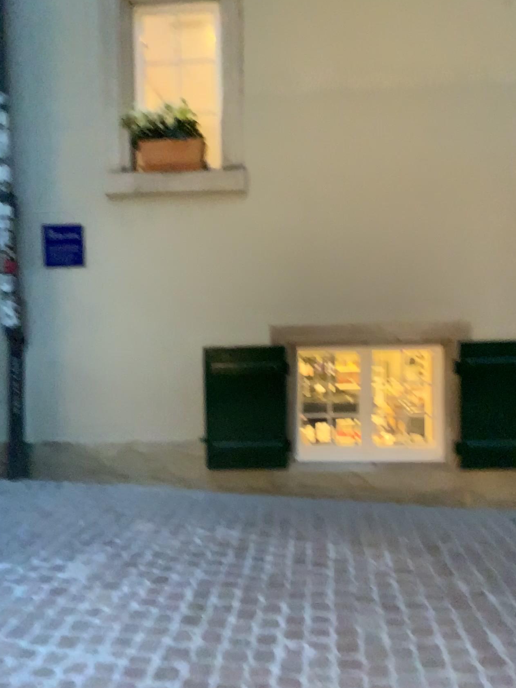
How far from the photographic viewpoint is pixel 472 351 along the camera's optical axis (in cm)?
421

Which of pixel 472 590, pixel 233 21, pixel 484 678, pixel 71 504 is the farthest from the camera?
pixel 233 21

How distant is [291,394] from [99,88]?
95.1 inches

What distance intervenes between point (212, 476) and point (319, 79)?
2670 millimetres

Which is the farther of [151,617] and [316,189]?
[316,189]

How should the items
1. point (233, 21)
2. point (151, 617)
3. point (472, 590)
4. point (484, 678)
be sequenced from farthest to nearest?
1. point (233, 21)
2. point (472, 590)
3. point (151, 617)
4. point (484, 678)

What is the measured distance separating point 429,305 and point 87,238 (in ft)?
7.58

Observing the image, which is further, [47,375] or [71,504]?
[47,375]

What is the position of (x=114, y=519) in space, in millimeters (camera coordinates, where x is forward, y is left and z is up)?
(3641, 801, -982)

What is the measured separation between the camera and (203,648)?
241 centimetres

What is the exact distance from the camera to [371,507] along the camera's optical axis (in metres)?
4.07

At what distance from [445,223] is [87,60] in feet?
8.40

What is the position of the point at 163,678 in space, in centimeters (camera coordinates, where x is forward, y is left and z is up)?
(222, 32, -114)

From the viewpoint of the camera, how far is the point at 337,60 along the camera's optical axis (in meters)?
4.17

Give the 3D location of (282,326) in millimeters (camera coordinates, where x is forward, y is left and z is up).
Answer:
(4329, -165, 112)

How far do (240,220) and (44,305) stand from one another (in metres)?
1.44

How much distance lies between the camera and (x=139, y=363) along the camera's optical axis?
440cm

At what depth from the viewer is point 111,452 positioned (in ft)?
14.5

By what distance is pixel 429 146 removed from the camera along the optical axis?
4.17 meters

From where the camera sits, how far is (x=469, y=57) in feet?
13.5

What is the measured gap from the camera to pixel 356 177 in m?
4.22

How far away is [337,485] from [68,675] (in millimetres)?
2422

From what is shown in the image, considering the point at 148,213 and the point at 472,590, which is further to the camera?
the point at 148,213
